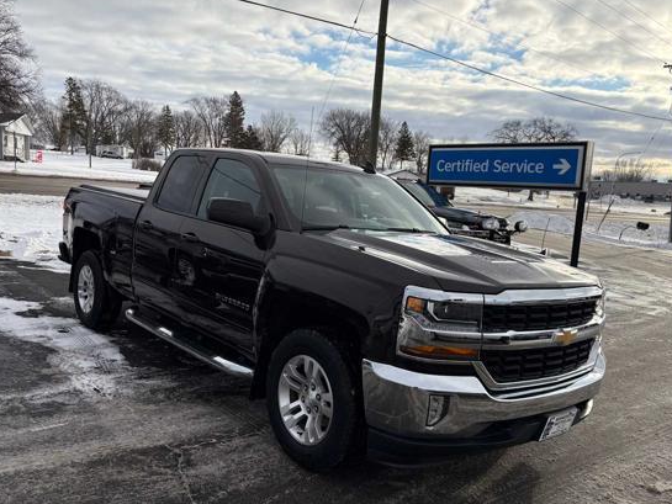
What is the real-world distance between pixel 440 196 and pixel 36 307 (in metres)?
11.8

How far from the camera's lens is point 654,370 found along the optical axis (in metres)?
6.18

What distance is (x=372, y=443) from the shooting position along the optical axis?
9.68ft

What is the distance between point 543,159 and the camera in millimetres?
12224

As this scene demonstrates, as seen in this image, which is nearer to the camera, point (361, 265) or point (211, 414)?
point (361, 265)

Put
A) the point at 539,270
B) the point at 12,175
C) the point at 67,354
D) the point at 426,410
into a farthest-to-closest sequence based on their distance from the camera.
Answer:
the point at 12,175
the point at 67,354
the point at 539,270
the point at 426,410

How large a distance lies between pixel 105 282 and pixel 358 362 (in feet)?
11.7

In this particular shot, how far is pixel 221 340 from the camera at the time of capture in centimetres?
421

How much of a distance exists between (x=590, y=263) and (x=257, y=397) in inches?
598

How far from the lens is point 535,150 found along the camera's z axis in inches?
487

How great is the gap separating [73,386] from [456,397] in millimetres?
3098

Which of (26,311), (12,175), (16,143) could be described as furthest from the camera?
(16,143)

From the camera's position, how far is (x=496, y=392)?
296cm

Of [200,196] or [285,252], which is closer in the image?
[285,252]

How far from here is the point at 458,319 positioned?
9.49ft

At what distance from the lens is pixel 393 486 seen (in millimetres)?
3361

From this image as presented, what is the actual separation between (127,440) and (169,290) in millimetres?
1377

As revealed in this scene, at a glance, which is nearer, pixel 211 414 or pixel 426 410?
pixel 426 410

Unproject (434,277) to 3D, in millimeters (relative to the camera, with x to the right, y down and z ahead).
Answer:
(499, 132, 2945)

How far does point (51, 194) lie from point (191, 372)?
2201 centimetres

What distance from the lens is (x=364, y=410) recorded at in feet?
9.98

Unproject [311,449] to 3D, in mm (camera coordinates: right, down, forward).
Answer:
(-142, 1133, 3307)

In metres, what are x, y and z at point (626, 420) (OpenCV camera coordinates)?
(2.34, 1.36, 4.67)
